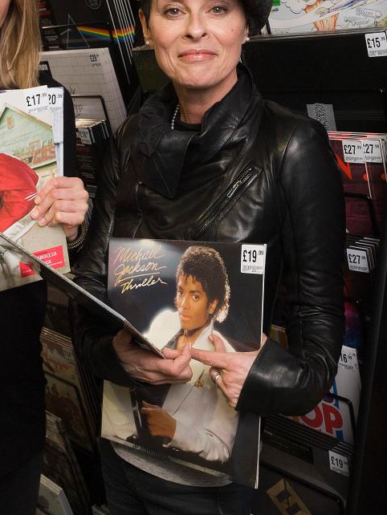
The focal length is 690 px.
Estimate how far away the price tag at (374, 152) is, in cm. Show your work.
Edges: (372, 140), (372, 163)
Real size ≈ 4.4 cm
Apparent size = 163 − 140 = 23 px
Distance = focal length × real size / apparent size = 690 × 4.4 / 23 = 132.0 cm
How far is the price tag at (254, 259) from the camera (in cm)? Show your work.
Edges: (253, 244), (253, 274)
Real size ≈ 4.5 cm
Apparent size = 274 − 244 = 30 px
Distance = focal length × real size / apparent size = 690 × 4.5 / 30 = 103.5 cm
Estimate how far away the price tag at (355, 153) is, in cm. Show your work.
Edges: (354, 139), (354, 162)
Real size ≈ 4.5 cm
Apparent size = 162 − 139 = 23 px
Distance = focal length × real size / apparent size = 690 × 4.5 / 23 = 135.0 cm
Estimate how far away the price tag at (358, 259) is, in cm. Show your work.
Edges: (358, 248), (358, 272)
Real size ≈ 4.9 cm
Apparent size = 272 − 248 = 24 px
Distance = focal length × real size / apparent size = 690 × 4.9 / 24 = 140.9 cm
